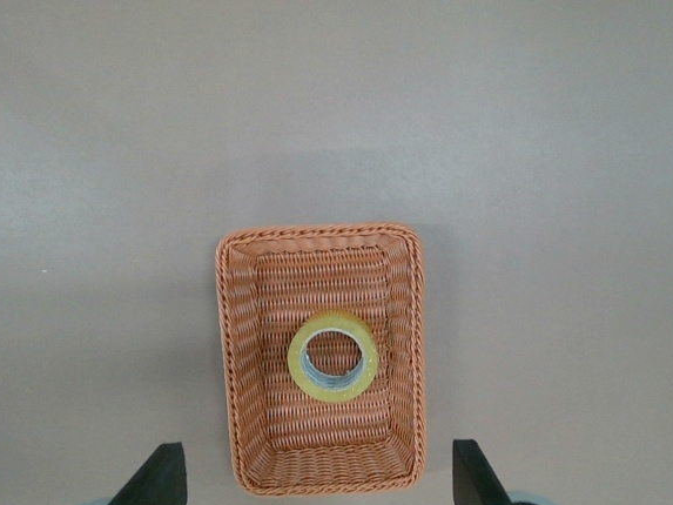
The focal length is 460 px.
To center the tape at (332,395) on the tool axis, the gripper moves 6 millimeters to the left and 126 millimeters down.
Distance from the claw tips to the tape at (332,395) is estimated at 413 millimeters.
